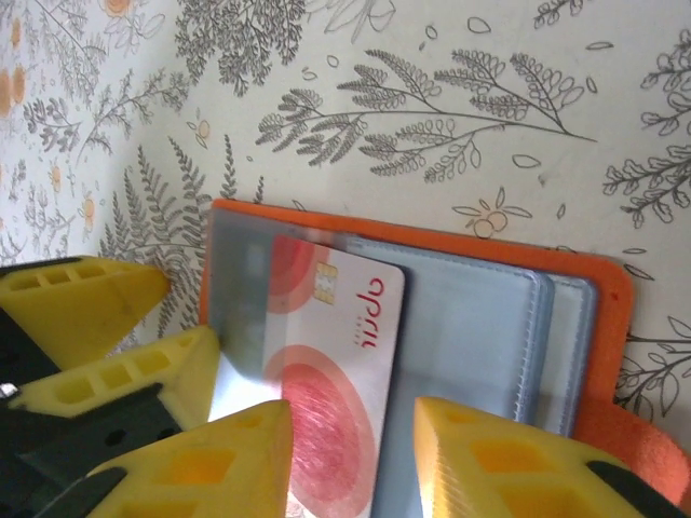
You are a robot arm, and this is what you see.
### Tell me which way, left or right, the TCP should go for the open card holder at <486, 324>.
Right

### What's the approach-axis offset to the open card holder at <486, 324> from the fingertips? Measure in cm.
Approx. 1.6 cm

